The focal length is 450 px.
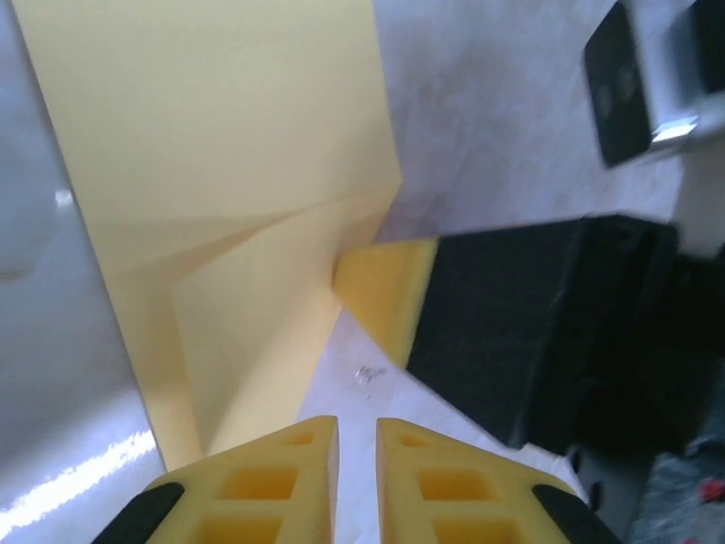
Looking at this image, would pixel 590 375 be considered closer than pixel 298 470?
No

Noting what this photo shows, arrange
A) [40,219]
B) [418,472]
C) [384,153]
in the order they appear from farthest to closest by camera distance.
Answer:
[384,153] > [40,219] > [418,472]

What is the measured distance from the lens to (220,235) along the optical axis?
117mm

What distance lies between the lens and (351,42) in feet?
0.447

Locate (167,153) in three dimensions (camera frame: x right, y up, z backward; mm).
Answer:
(-45, 29, -106)

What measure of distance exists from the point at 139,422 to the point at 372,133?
0.354 feet

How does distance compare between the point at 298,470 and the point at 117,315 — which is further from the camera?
the point at 117,315

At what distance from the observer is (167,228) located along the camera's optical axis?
108 mm

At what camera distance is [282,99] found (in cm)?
12.4

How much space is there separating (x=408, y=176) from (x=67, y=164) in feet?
0.341

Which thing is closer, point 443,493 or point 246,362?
point 443,493

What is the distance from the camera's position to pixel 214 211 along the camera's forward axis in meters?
0.115

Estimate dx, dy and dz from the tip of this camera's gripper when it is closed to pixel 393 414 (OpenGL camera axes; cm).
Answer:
(1.4, -1.8, -7.5)

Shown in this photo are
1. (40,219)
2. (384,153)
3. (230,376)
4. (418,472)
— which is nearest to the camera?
(418,472)

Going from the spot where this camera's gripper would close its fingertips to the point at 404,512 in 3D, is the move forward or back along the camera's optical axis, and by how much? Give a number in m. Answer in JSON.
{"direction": "back", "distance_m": 0.035}

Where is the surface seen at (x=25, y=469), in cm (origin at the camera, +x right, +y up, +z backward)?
(-7.1, -4.2, -9.5)

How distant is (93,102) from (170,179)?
0.87 inches

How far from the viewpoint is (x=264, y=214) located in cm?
12.5

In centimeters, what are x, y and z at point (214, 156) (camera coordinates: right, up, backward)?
(-3.6, 3.0, -11.4)

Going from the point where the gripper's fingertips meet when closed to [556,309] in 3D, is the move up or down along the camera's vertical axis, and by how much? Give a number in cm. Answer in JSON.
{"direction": "up", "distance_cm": 2.7}

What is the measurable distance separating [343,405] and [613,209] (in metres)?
0.224

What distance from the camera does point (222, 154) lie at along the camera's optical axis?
115mm

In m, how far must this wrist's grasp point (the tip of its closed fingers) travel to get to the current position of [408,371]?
0.023

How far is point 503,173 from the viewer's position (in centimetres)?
19.6

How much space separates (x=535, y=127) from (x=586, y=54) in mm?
75

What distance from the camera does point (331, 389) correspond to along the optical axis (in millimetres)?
148

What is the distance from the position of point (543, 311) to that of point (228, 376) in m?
0.083
